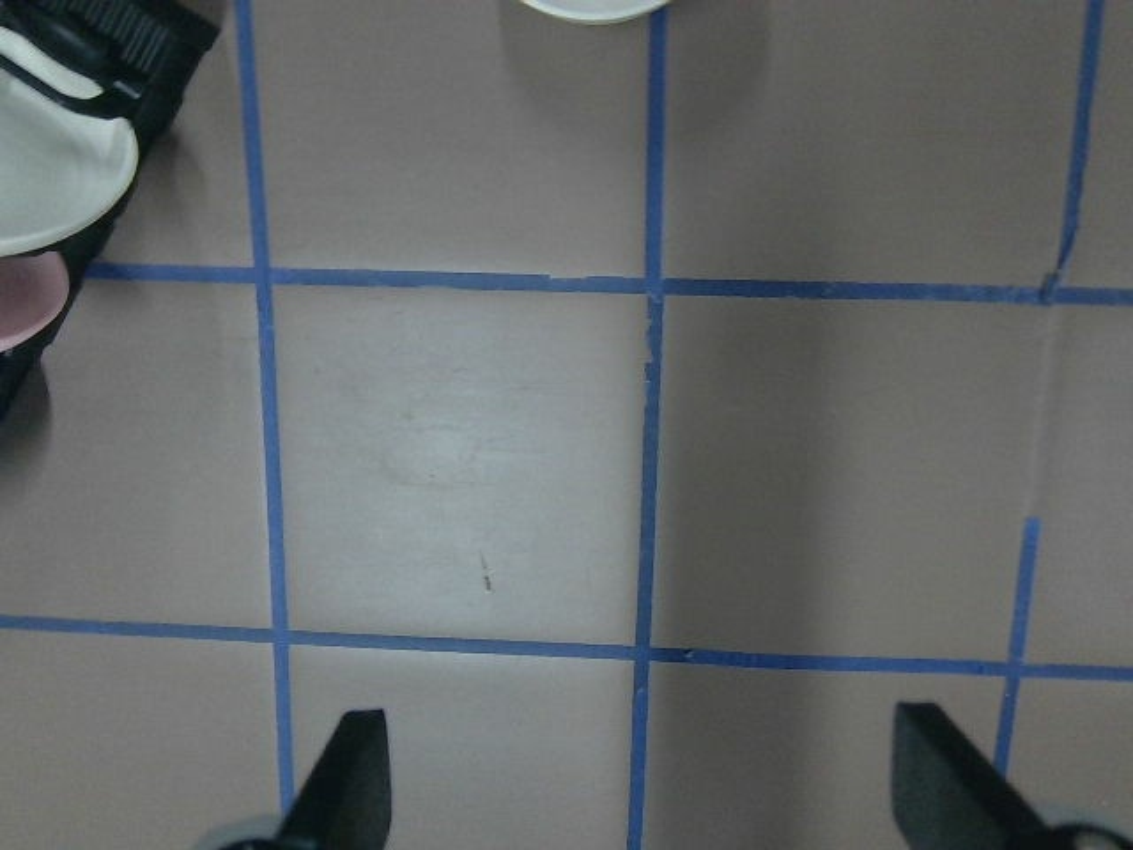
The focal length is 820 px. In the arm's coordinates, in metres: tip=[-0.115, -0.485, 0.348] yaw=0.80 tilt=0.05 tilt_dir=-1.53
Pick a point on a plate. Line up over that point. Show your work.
Plate: at (32, 282)
Where the gripper would land: (613, 436)
Error right in the image: about -0.320 m
Error up in the image: about 0.101 m
Image right, in the arm's axes = (cos(yaw), sin(yaw)) = (cos(0.80), sin(0.80)) = (0.697, 0.717)
Image up, in the arm's axes = (-sin(yaw), cos(yaw)) = (-0.717, 0.697)
Move = error right * image right + error up * image up = -0.320 * (0.697, 0.717) + 0.101 * (-0.717, 0.697) = (-0.295, -0.159) m
Target = tip + move = (-0.115, -0.485) + (-0.295, -0.159) = (-0.410, -0.644) m
Distance to move = sqrt((-0.295)^2 + (-0.159)^2) = 0.335 m
Lined up before the move (within 0.02 m)? 0.335 >= 0.02, so no
